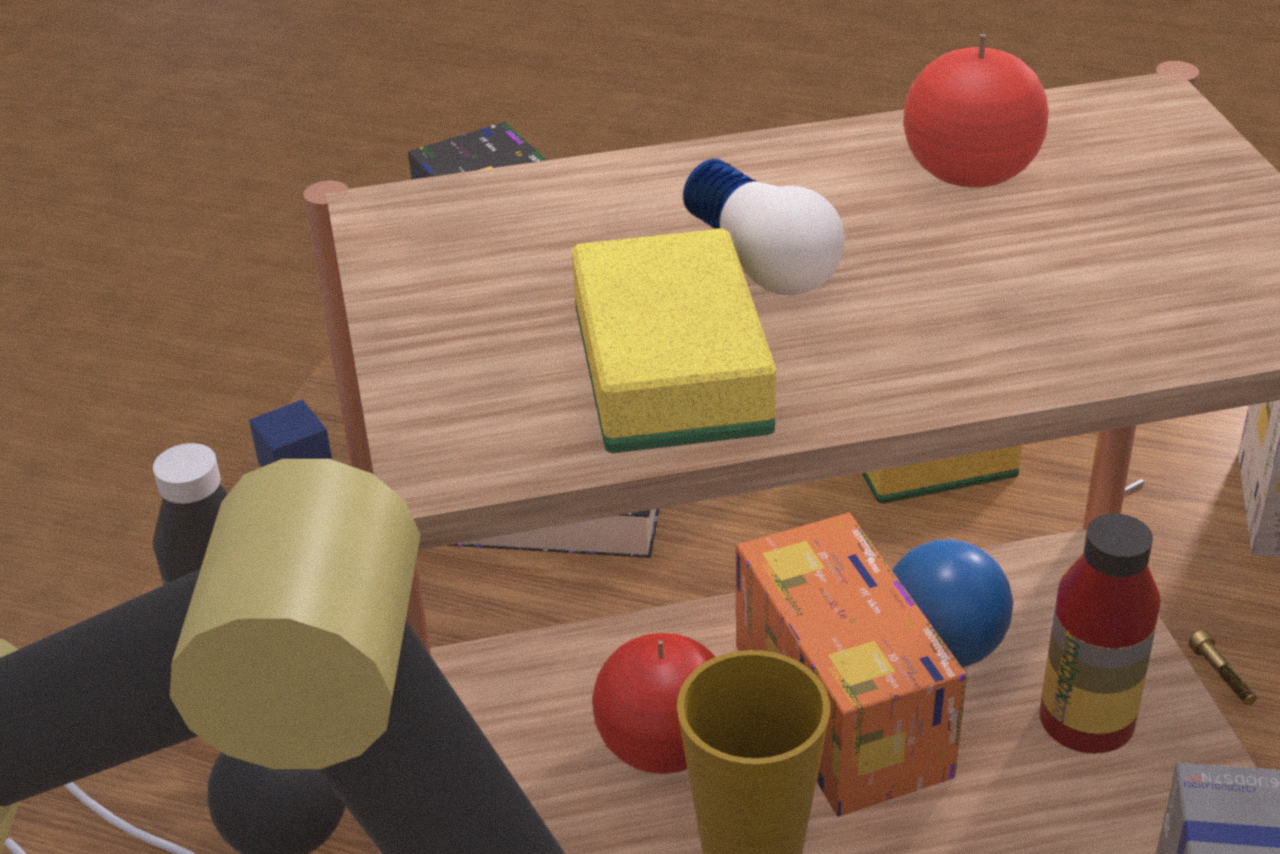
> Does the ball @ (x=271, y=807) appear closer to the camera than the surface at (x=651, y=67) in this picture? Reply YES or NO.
YES.
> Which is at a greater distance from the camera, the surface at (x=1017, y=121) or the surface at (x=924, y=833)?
surface at (x=924, y=833)
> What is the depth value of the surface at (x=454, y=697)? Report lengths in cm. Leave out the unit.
56
